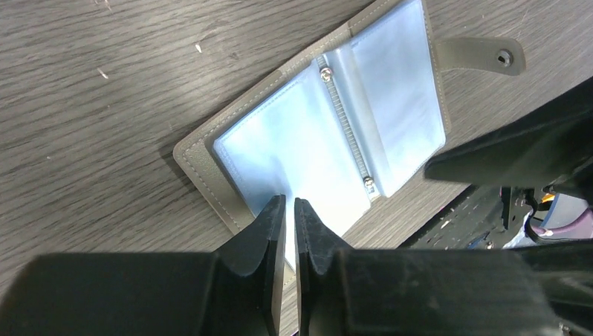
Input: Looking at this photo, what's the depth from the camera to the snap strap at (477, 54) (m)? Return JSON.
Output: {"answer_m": 0.183}
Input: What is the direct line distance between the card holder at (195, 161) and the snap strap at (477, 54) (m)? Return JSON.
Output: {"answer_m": 0.166}
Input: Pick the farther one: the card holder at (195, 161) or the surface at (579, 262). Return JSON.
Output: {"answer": "card holder at (195, 161)"}
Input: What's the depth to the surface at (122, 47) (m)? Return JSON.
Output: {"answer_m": 0.109}
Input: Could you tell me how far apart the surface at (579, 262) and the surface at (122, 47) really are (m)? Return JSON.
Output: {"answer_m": 0.164}
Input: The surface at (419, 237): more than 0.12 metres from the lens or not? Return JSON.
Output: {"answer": true}
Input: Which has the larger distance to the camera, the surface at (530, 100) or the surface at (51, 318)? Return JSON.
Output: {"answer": "surface at (530, 100)"}
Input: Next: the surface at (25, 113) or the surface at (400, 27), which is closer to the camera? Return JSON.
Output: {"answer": "surface at (25, 113)"}
